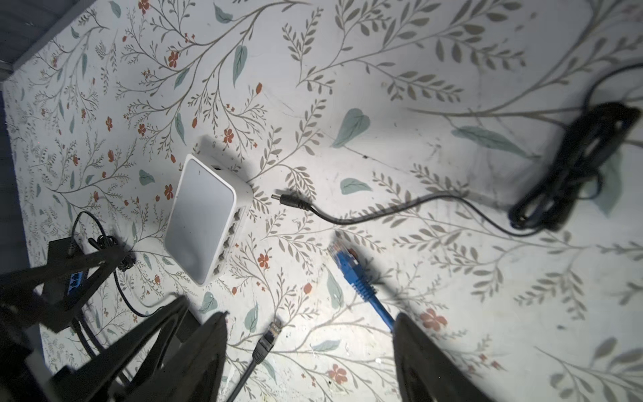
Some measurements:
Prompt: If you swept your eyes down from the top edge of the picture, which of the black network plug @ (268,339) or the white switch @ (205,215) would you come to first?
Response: The white switch.

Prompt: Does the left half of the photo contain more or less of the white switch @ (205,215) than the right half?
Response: More.

